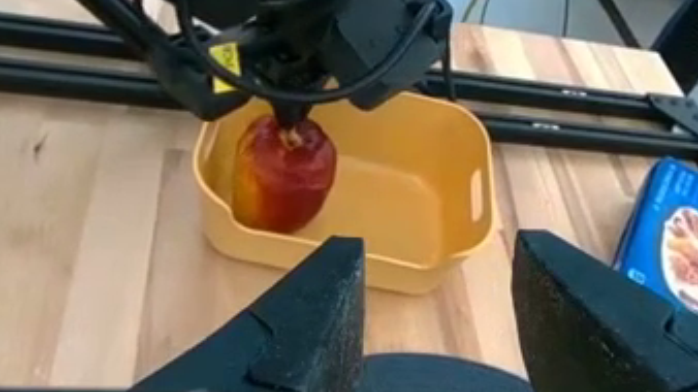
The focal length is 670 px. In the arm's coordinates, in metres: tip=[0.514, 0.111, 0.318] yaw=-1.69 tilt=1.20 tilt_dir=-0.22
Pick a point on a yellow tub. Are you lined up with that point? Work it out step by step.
Yellow tub: pixel (409, 205)
Going straight down, the gripper lands: below the image
Gap right in the image ≈ 0.089 m
Gap up in the image ≈ 0.294 m
Image right, in the arm's axes = (cos(yaw), sin(yaw)) = (cos(-1.69), sin(-1.69)) = (-0.119, -0.993)
Image up, in the arm's axes = (-sin(yaw), cos(yaw)) = (0.993, -0.119)
Move = gap right × image right + gap up × image up = 0.089 × (-0.119, -0.993) + 0.294 × (0.993, -0.119) = (0.281, -0.123) m
New position = tip + move = (0.514, 0.111) + (0.281, -0.123) = (0.795, -0.012) m
Distance to move = √(0.281² + (-0.123)²) = 0.307 m
Lined up (within 0.02 m)? 0.307 ≥ 0.02, so no
